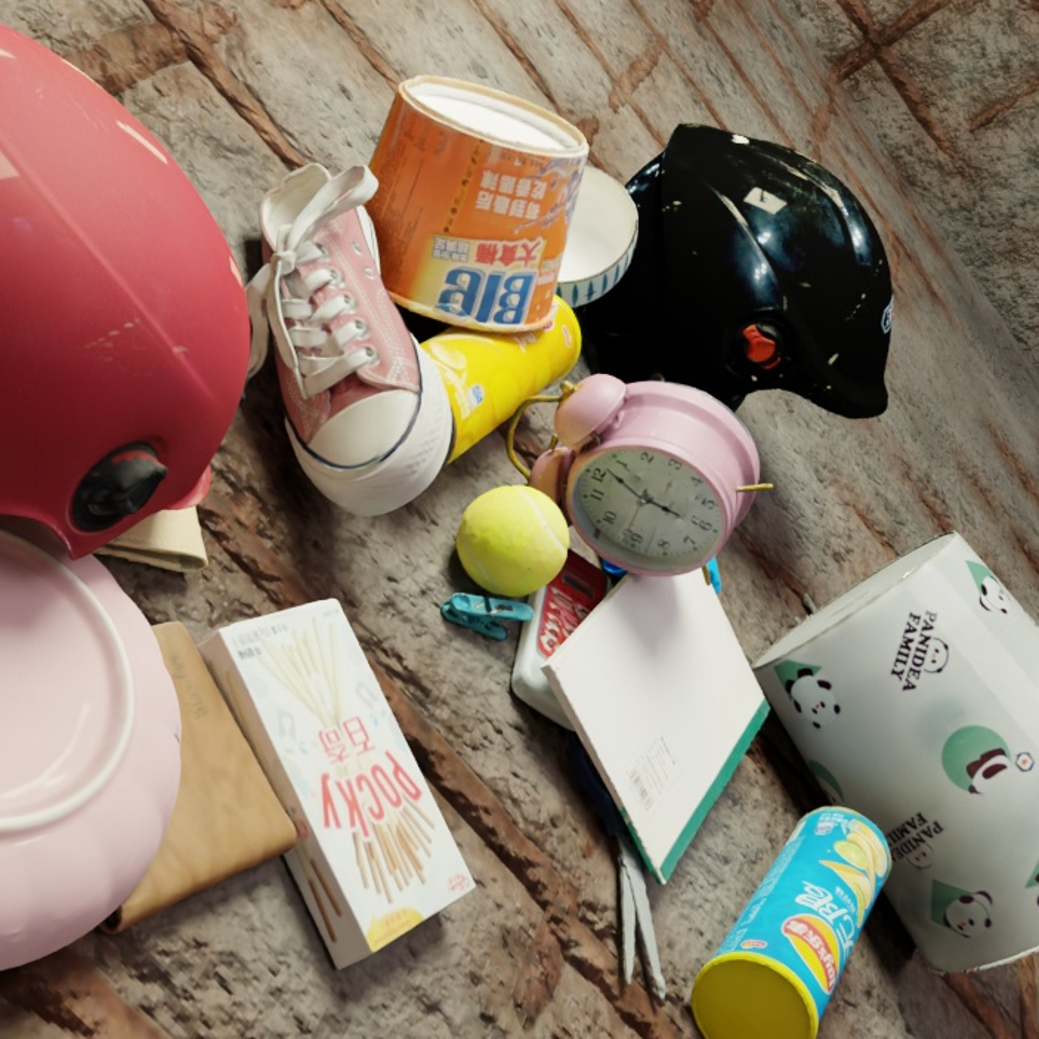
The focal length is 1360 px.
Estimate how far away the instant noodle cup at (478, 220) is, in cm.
84.2
